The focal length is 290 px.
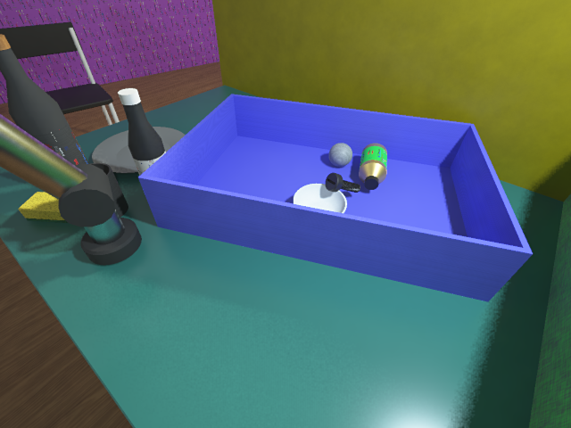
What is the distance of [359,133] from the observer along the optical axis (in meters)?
0.746

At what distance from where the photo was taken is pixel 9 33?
179.3 cm

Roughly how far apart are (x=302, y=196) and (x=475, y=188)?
34.0 centimetres

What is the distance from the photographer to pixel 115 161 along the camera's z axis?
0.734 metres

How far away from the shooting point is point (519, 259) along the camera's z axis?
1.298 feet

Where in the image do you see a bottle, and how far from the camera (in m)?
(37, 109), 0.515 m

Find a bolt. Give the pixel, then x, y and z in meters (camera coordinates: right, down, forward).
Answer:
[337,184], at (0.103, -0.059, 0.571)

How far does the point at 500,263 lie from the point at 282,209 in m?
0.320

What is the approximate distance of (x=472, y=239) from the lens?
40.2cm

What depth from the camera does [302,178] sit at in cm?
69.9

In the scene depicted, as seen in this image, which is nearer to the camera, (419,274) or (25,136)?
(25,136)

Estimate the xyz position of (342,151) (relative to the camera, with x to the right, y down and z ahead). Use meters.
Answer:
(0.136, -0.151, 0.697)

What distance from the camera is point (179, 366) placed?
0.387m

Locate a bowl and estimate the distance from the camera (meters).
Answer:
(320, 198), 0.615 meters

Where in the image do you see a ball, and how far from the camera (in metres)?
(340, 154), 0.698 metres

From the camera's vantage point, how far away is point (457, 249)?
41.2cm

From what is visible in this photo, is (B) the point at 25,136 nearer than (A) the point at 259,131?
Yes

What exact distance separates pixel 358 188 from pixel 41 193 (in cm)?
65.6

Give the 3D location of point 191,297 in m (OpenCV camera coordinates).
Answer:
(-0.150, 0.133, 0.463)

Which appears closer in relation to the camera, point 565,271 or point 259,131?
point 565,271

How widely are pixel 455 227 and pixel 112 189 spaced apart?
67.9cm
